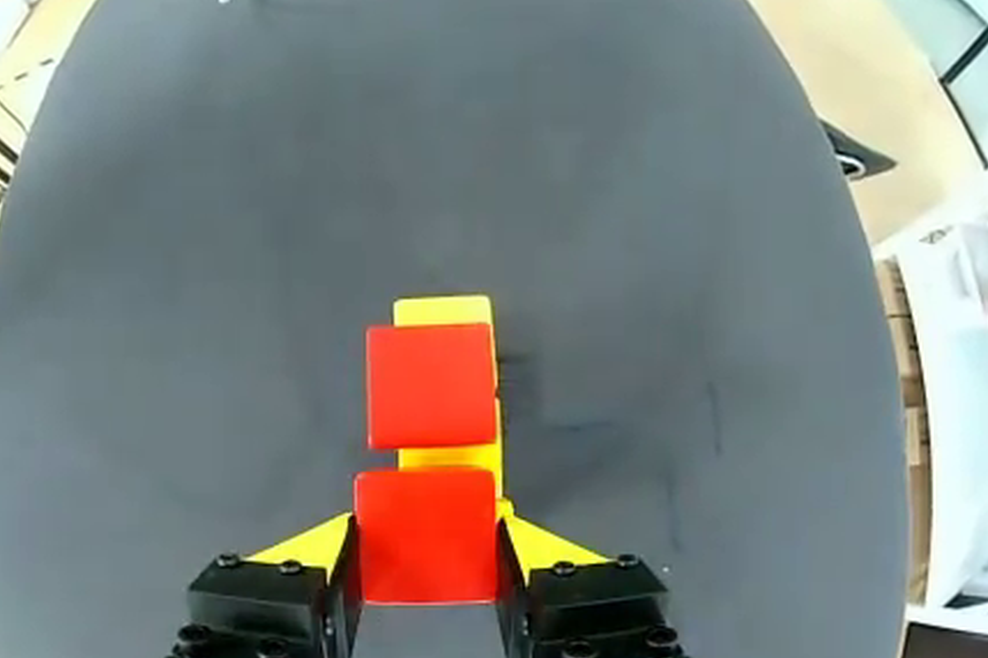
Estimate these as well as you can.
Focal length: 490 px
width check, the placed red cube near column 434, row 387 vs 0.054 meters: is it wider No.
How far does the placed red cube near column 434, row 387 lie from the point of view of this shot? 0.114 meters from the camera.
